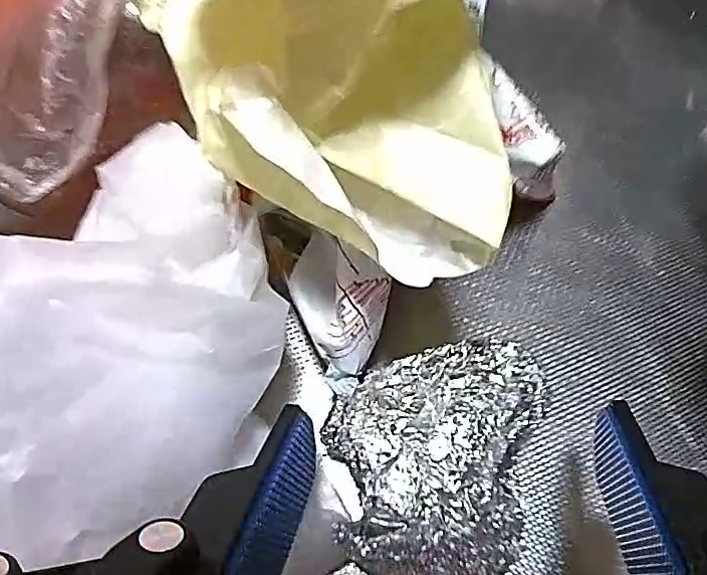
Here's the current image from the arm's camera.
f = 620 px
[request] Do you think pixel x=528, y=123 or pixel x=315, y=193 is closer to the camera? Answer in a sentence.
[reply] For pixel x=528, y=123 versus pixel x=315, y=193, closer to the camera is pixel x=315, y=193.
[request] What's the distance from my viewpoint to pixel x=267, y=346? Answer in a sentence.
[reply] The z-distance from the camera to pixel x=267, y=346 is 12.1 centimeters.
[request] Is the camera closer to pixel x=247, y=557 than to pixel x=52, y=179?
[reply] yes
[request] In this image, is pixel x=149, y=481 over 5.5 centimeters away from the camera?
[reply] yes
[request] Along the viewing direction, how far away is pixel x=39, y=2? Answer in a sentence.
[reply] Seen from the camera, pixel x=39, y=2 lies at a depth of 10.0 centimeters.
